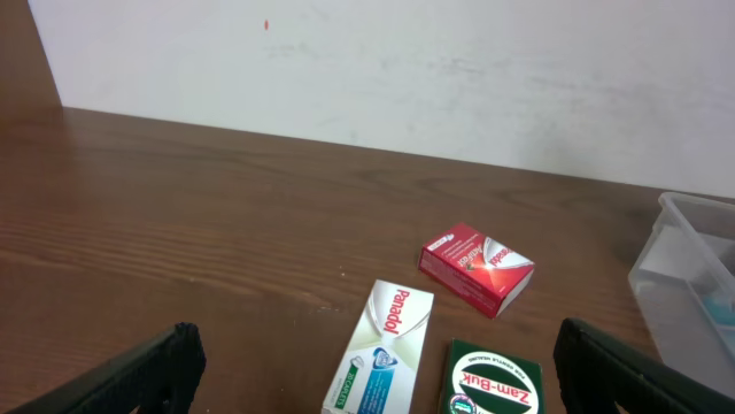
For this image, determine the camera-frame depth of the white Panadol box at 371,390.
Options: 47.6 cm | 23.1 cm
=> 23.1 cm
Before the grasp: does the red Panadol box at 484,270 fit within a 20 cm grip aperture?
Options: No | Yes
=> Yes
